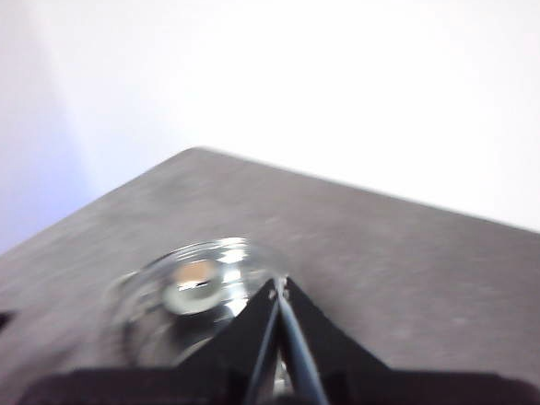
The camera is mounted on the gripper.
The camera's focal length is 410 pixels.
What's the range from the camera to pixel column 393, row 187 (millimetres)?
890 mm.
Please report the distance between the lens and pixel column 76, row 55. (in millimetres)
1262 mm.
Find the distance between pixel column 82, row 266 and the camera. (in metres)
0.802 m.
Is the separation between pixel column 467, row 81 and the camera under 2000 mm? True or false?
True.
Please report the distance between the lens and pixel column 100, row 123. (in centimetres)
138.6 cm.
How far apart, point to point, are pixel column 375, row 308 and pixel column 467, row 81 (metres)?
0.411 m.
